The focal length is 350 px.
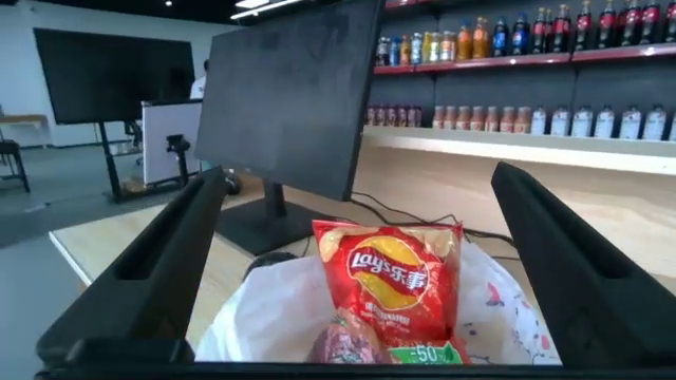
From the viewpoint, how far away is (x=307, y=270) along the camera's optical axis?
1.046ft

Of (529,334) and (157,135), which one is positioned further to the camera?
(157,135)

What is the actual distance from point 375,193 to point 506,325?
41.1cm

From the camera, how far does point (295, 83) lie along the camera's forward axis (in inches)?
19.56

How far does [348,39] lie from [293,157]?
0.561 feet

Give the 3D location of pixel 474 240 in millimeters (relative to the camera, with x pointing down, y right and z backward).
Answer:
(77, 219, -534)

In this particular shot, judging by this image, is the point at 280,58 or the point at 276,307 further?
the point at 280,58

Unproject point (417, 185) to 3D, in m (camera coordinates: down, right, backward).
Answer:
(-0.010, 0.149, -0.614)

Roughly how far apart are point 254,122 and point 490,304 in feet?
1.432

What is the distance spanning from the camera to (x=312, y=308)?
317mm

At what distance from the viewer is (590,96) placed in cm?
160.4

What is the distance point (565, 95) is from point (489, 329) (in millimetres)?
1786

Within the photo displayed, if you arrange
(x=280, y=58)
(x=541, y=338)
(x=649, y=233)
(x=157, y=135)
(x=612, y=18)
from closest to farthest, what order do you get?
(x=541, y=338) → (x=649, y=233) → (x=280, y=58) → (x=157, y=135) → (x=612, y=18)

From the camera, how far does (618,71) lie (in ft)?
4.945

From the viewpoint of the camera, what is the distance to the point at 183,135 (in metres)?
1.067

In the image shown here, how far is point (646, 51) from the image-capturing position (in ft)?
4.155

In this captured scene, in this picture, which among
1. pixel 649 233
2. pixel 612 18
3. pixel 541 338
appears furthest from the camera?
pixel 612 18

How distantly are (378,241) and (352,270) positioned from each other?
0.031 meters

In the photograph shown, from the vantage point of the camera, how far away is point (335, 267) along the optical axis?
0.271 meters

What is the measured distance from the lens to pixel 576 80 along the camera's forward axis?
1.619 meters

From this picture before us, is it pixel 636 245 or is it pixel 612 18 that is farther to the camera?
pixel 612 18

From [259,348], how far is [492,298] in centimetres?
21.4

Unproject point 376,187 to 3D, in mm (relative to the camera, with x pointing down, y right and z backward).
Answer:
(-7, 84, -681)
